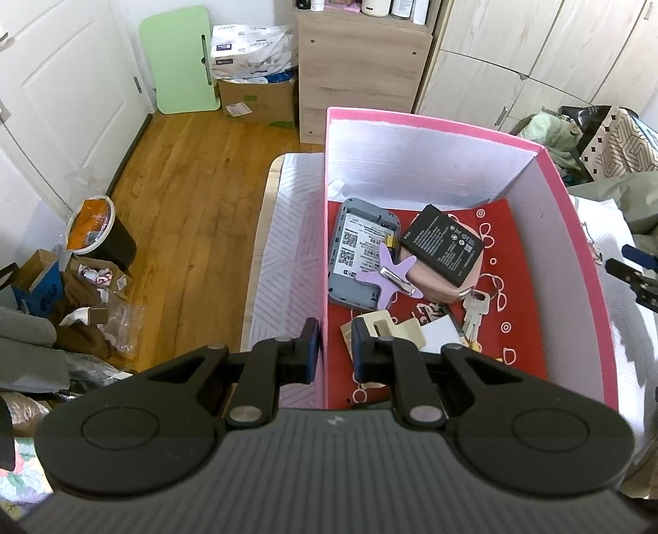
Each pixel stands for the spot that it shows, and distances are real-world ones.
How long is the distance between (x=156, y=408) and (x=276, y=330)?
0.573 ft

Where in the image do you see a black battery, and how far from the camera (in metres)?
[441,242], 0.238 metres

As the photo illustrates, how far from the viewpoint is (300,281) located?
0.810 ft

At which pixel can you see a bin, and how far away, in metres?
(99, 233), 0.753 metres

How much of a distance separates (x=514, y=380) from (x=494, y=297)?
0.200 metres

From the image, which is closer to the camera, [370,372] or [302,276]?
[370,372]

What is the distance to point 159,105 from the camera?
127.4 cm

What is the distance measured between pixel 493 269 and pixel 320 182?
0.612 ft

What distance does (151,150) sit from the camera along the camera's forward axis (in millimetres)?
1217

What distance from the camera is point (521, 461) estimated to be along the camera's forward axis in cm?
4.0

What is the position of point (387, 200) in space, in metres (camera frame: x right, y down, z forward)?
(0.054, -0.056, 0.298)

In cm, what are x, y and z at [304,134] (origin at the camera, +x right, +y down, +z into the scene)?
(-12.3, -52.5, 124.4)

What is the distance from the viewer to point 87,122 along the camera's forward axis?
2.718ft

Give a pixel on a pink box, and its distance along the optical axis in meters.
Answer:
[566, 215], 0.197 meters

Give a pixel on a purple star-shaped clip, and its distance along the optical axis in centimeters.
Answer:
(389, 273), 23.4 centimeters

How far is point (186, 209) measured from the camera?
1.091 meters

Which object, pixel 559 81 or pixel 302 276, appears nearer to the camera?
pixel 302 276

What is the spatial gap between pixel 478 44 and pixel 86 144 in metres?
1.497

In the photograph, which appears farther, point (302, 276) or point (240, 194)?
point (240, 194)

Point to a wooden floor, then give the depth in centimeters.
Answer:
[184, 205], 109.9 centimeters

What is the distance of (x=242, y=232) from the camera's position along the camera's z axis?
1061 millimetres

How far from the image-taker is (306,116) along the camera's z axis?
3.785 feet
